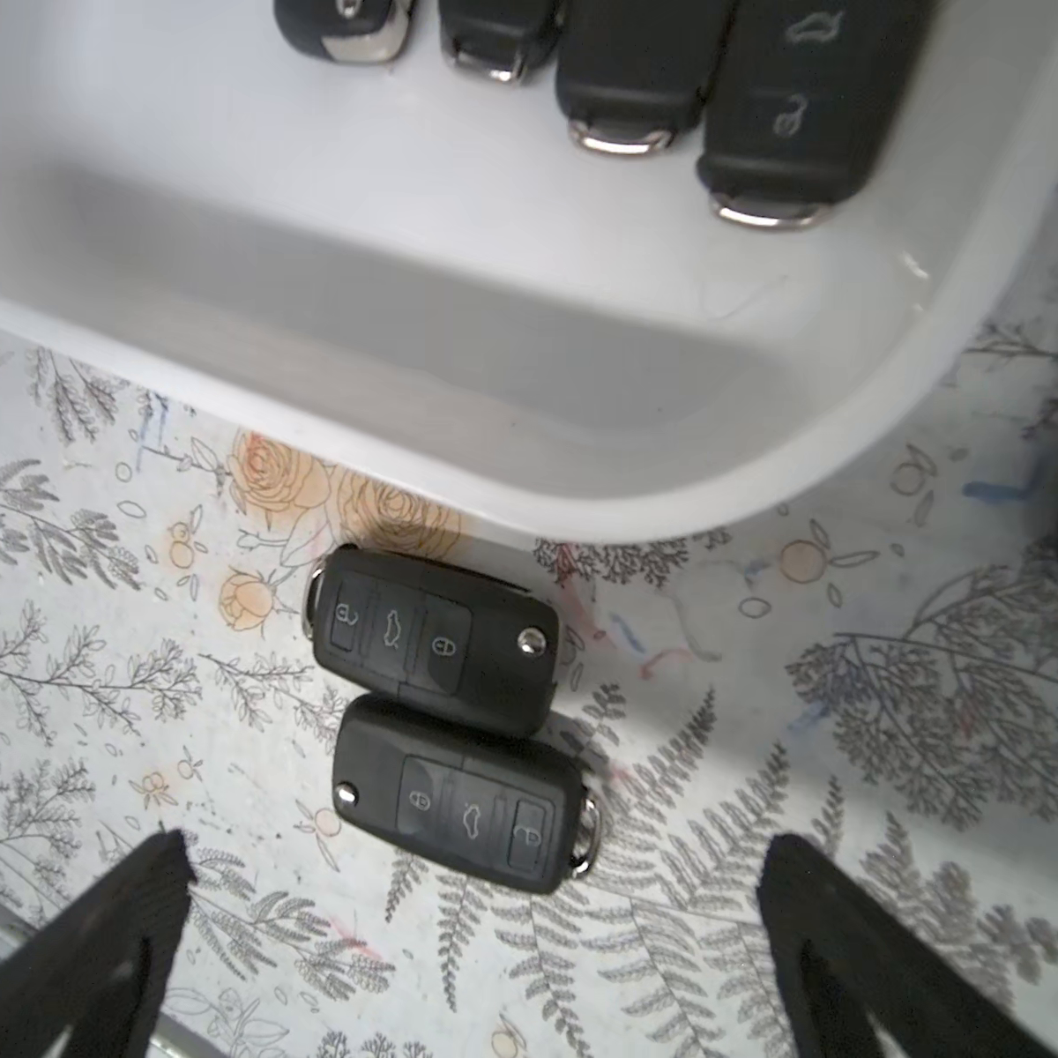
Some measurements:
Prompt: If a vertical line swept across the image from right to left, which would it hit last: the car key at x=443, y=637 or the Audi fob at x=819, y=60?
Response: the car key

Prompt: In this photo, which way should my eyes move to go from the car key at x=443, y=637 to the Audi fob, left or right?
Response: right

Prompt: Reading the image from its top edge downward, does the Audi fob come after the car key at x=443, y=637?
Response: no

